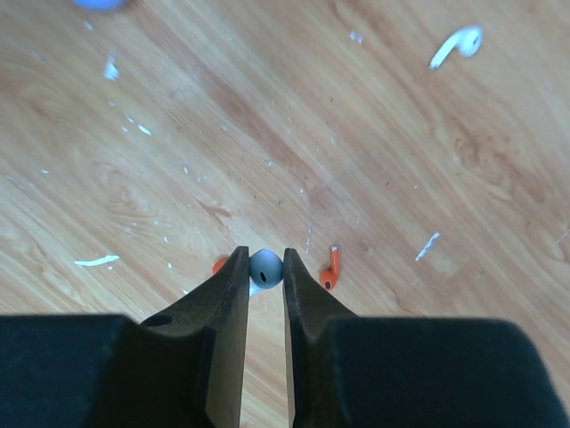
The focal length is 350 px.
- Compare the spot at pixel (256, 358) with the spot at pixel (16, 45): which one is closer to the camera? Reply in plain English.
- Closer: the spot at pixel (16, 45)
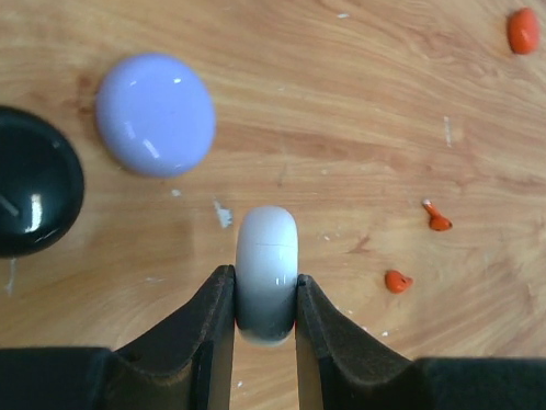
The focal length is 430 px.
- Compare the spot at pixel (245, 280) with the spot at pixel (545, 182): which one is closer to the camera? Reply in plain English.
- Closer: the spot at pixel (245, 280)
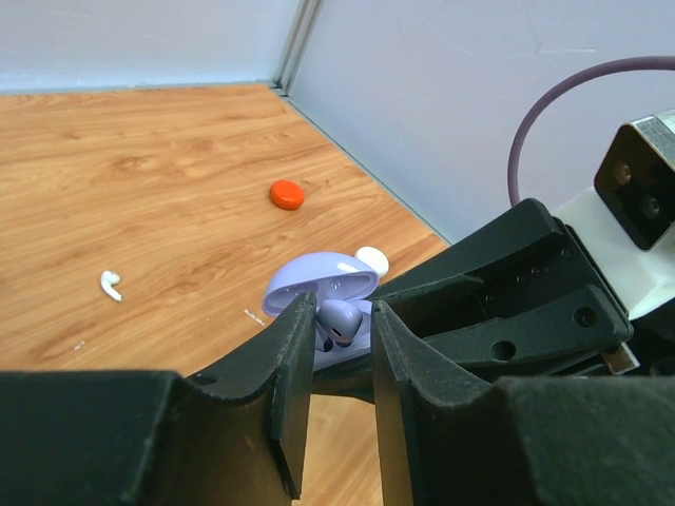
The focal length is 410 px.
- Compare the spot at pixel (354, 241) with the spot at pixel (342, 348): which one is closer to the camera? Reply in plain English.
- Closer: the spot at pixel (342, 348)
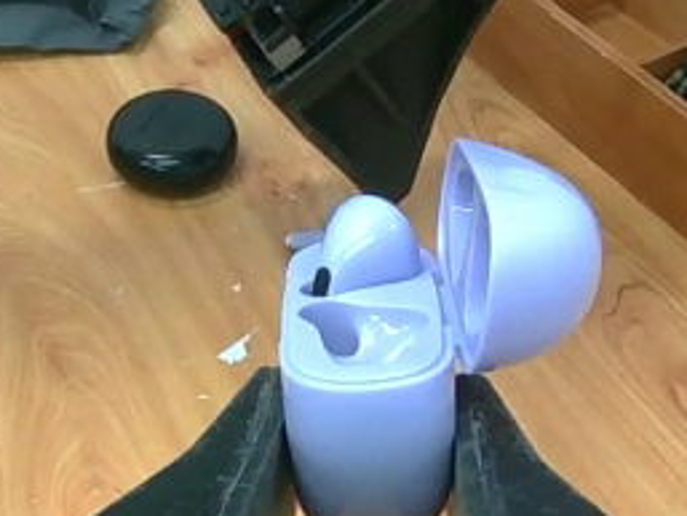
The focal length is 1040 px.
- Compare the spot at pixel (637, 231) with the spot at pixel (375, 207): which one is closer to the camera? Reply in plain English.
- Closer: the spot at pixel (375, 207)
